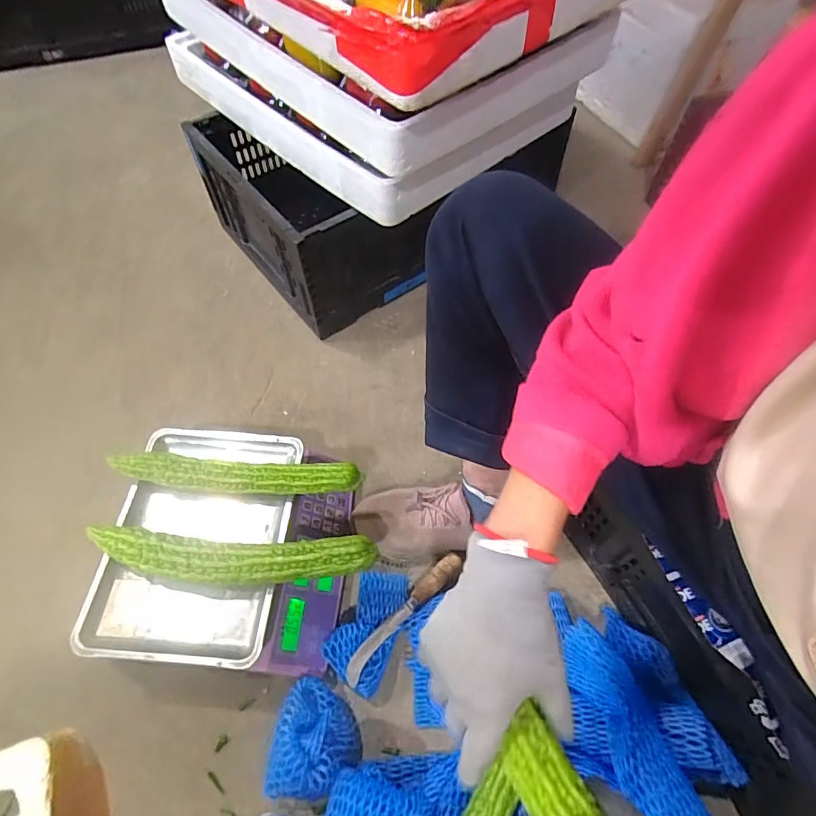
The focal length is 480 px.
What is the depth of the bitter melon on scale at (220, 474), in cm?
58.4
